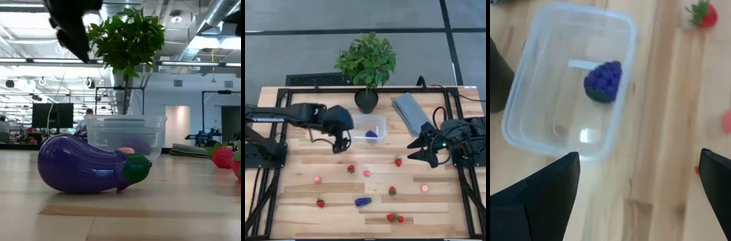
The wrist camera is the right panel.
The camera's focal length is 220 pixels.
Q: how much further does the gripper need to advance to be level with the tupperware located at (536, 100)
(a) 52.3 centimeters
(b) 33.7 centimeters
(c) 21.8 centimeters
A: (c)
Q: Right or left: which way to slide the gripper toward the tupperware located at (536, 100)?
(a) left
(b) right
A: (a)
